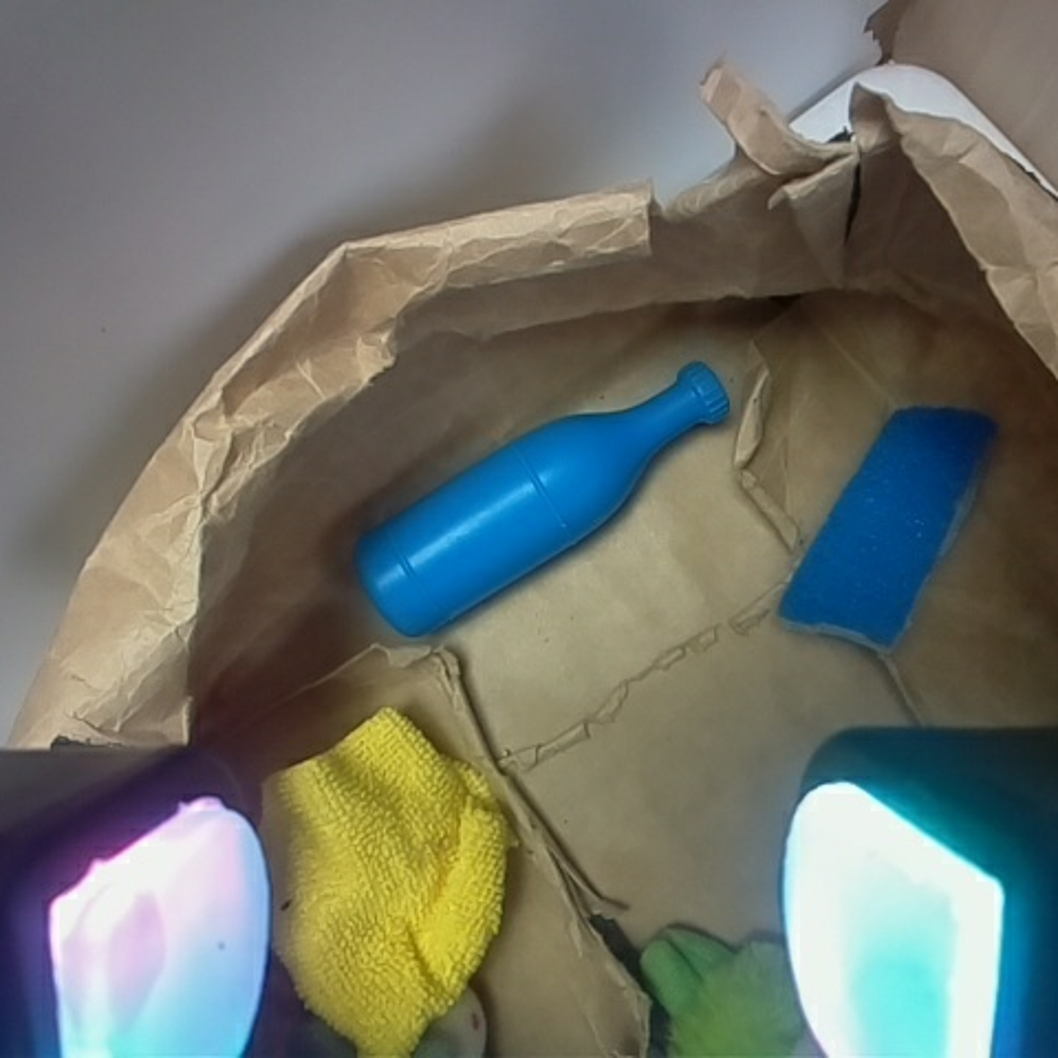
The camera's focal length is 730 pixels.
Depth comparison of the blue sponge at pixel (893, 527) and the brown paper bag at pixel (494, 245): the farther is the blue sponge.
Looking through the camera, the yellow cloth at pixel (393, 871) is about 17.9 centimeters away.
For the blue plastic bottle at pixel (516, 508), the width is 3.2 centimeters.
Side to side, the width of the blue sponge at pixel (893, 527) is about 2.8 centimeters.
The actual length of the blue plastic bottle at pixel (516, 508) is close to 11.0 centimeters.
